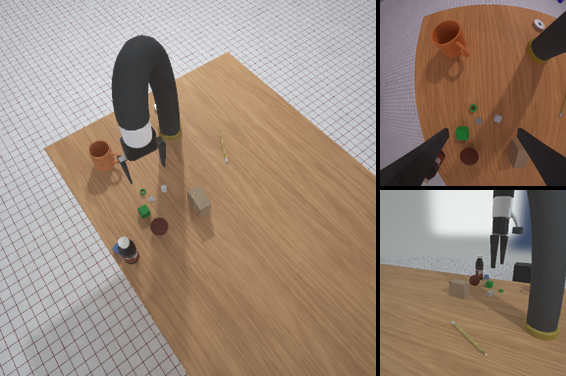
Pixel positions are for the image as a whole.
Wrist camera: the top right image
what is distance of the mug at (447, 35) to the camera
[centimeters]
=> Depth: 23.2 centimeters.
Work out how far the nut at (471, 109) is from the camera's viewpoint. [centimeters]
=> 25.1 centimeters from the camera.
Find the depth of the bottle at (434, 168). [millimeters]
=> Estimated at 191 millimeters.
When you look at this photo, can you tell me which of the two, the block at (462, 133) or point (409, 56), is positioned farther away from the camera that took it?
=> That's point (409, 56).
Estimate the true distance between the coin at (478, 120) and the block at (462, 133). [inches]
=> It's about 2.3 inches.
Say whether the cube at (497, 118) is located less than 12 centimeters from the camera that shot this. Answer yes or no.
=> No
